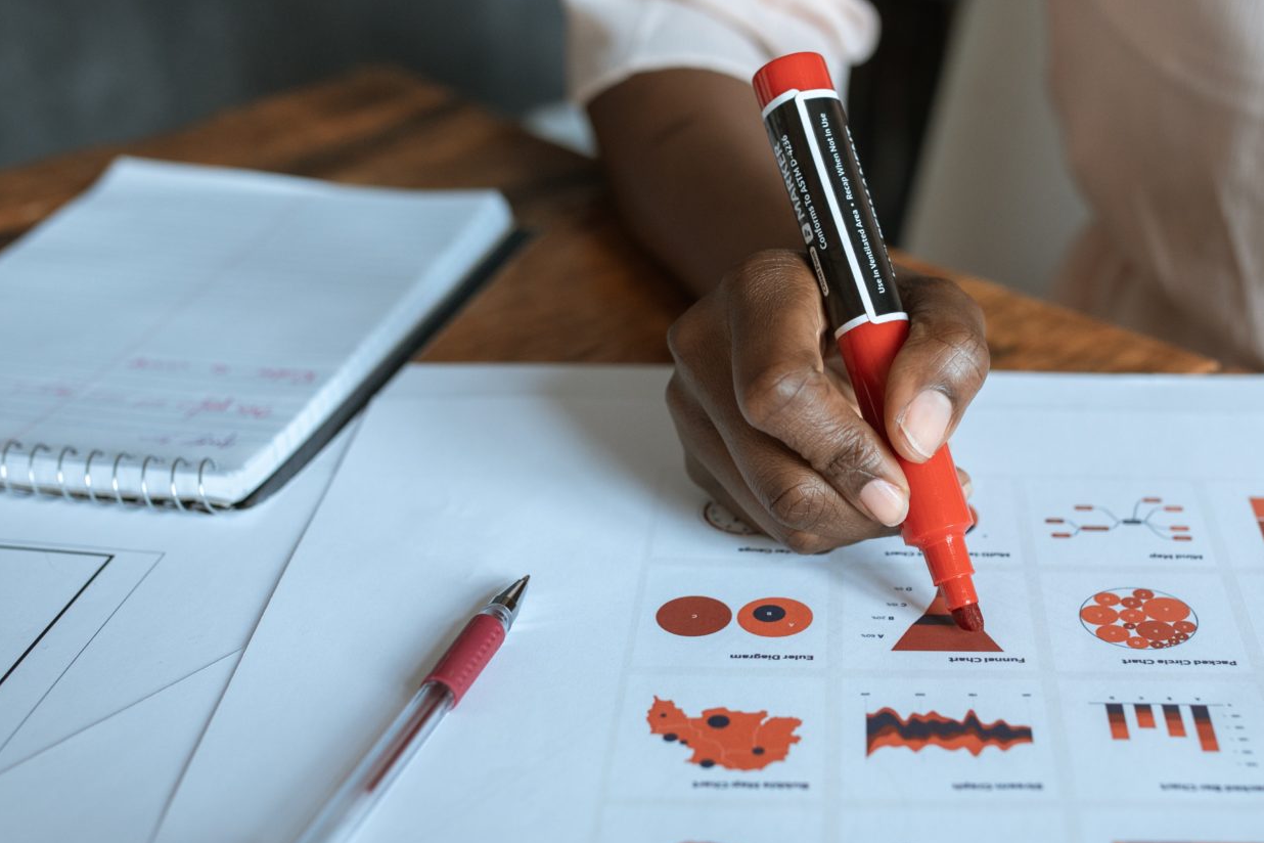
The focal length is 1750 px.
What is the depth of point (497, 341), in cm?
50.4
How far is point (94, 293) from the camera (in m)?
0.525
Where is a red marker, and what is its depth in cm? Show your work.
Location: (861, 297)
Edge pixels: (783, 58), (973, 630)
Span in the image = sqrt((973 - 783)^2 + (630 - 58)^2) = 603 px
Real span ≈ 13.8 cm
Depth = focal length * real span / span in the image = 1750 * 13.8 / 603 = 40.0 cm
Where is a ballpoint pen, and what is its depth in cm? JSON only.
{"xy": [328, 829], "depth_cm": 33.4}
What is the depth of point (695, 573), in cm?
40.5
